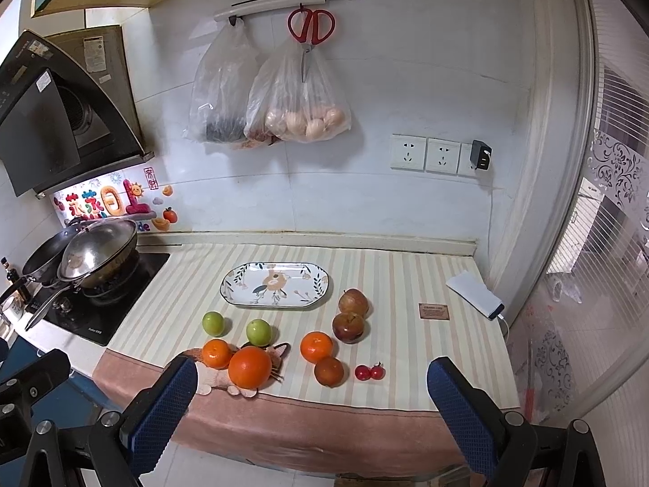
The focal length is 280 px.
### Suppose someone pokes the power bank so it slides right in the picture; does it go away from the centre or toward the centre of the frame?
Away from the centre.

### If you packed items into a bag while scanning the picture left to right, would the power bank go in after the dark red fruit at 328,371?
Yes.

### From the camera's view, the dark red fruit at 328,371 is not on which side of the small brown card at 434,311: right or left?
Right.

